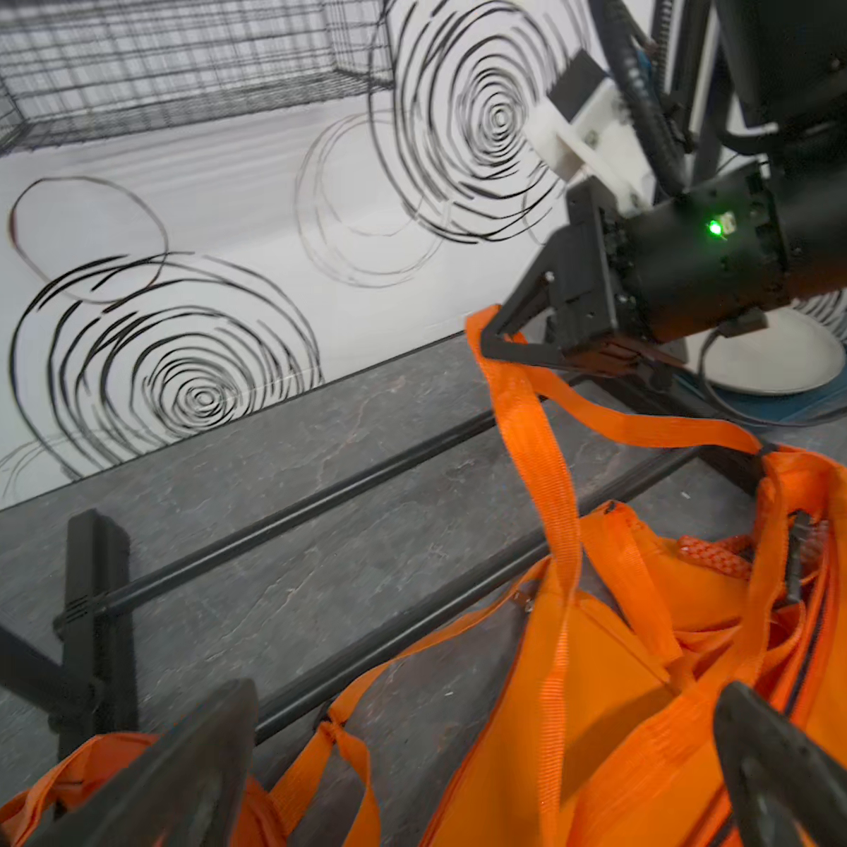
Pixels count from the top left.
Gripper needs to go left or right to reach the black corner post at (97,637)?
left

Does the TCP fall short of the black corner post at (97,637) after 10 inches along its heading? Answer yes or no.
no

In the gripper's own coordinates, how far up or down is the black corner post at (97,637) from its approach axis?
down 8.0 inches

